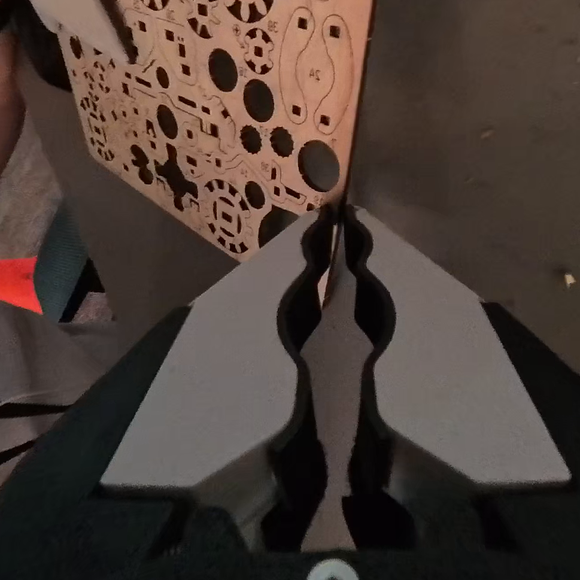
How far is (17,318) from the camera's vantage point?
0.374 meters

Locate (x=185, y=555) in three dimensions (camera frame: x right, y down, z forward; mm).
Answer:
(-11, 30, 58)

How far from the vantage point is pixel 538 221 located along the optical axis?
0.124 m

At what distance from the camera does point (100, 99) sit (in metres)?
0.219

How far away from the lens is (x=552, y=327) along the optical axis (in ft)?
0.400

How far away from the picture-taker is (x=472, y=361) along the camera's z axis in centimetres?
8.1

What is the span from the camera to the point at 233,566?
0.055m

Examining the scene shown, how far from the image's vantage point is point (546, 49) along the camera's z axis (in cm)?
12.2

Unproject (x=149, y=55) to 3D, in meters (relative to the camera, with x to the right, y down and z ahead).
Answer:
(-0.050, -0.087, 0.177)

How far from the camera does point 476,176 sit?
0.135m

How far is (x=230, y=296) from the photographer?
10.1 centimetres

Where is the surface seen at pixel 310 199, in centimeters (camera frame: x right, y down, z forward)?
(0.8, -2.9, 15.2)
